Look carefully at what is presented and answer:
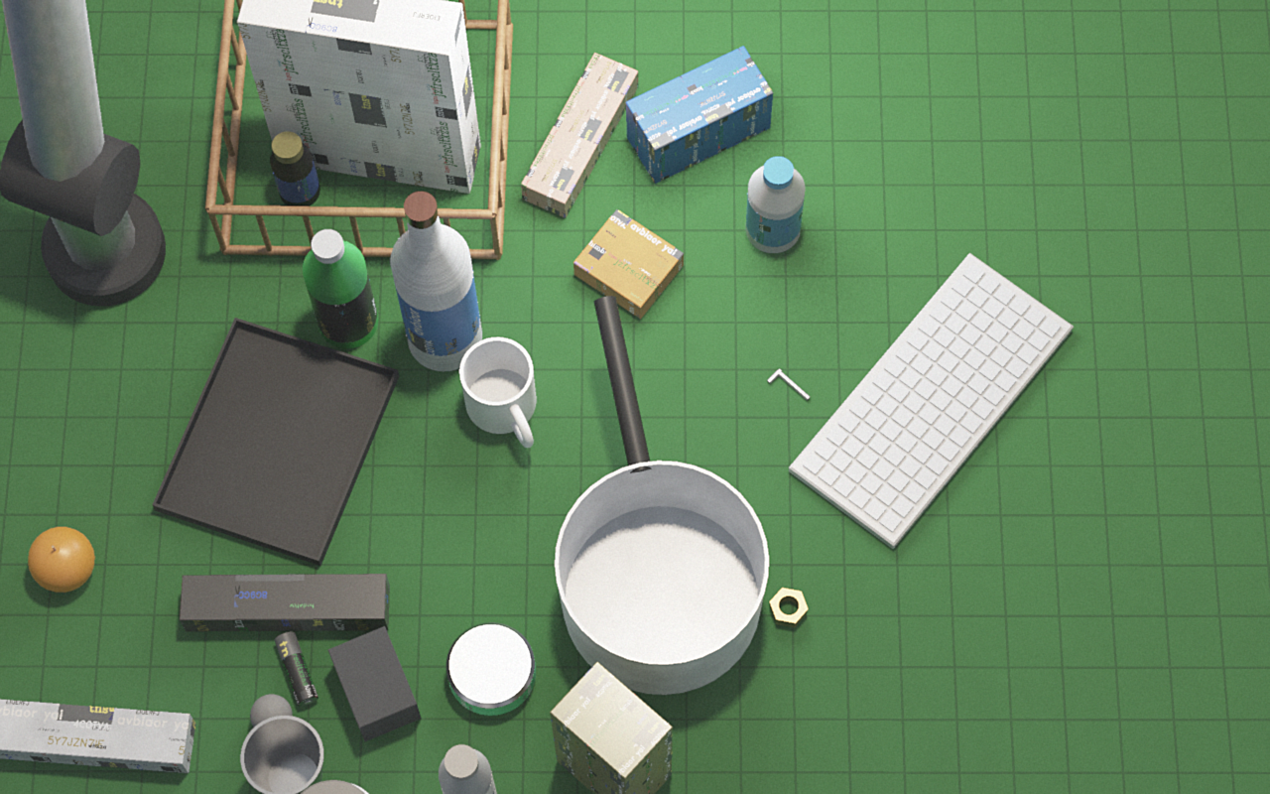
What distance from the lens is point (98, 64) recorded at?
2.814 metres

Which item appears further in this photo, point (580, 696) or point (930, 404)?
point (930, 404)

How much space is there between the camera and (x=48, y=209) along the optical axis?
2539mm

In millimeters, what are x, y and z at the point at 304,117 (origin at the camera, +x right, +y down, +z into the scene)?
(-332, -280, 2658)

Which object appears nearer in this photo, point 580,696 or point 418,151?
point 580,696

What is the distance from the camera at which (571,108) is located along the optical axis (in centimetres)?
274.9

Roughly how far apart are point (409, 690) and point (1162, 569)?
74.3 cm

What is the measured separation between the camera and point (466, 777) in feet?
7.779

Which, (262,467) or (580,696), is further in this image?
(262,467)

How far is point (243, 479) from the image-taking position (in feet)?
8.637

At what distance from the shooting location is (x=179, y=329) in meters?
2.698

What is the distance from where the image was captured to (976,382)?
8.694 feet

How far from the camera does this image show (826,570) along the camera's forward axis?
2.595 m

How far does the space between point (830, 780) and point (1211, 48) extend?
35.36 inches

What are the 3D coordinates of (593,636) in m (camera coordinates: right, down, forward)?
(-0.038, 0.222, 2.452)

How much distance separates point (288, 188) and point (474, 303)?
0.841 feet

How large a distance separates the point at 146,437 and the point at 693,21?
0.727 metres
